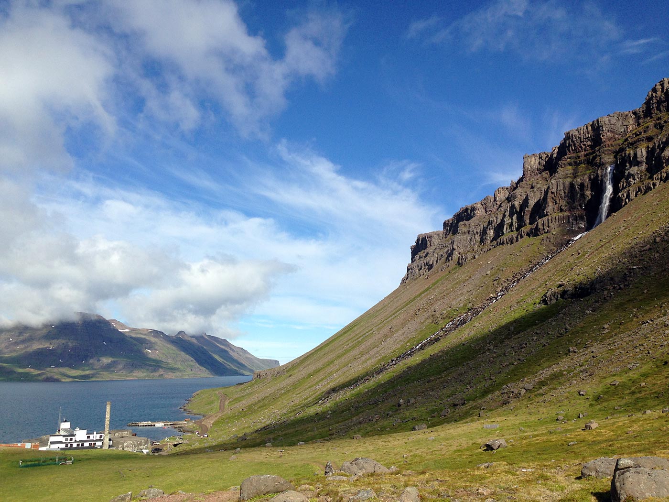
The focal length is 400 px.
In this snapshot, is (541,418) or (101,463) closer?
(541,418)

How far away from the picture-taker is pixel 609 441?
39094mm

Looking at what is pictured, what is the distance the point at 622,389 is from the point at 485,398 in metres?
24.0

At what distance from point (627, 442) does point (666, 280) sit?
181 feet

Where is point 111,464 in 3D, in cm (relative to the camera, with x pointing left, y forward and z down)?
(4133, 7356, 3956)

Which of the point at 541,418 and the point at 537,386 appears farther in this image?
the point at 537,386

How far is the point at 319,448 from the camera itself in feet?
232

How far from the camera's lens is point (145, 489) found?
51969 mm

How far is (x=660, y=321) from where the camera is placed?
64750mm

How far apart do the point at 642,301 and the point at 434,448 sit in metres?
52.2

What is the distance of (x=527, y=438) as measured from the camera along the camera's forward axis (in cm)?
4828

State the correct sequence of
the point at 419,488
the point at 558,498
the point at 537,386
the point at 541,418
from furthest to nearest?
the point at 537,386 > the point at 541,418 > the point at 419,488 > the point at 558,498

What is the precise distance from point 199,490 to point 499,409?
48.1 meters

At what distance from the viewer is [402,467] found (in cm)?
4712

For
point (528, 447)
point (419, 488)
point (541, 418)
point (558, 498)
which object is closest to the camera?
point (558, 498)

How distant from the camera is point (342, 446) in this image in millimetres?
68438

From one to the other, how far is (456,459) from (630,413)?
22.0 metres

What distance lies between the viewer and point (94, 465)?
71812mm

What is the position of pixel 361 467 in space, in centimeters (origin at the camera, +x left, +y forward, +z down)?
(-285, 4112, 2246)

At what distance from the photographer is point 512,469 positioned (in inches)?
1403

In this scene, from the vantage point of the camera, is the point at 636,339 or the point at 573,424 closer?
the point at 573,424

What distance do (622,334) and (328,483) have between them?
193ft

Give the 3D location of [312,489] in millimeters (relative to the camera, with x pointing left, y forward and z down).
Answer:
(1904, 34750, 20862)
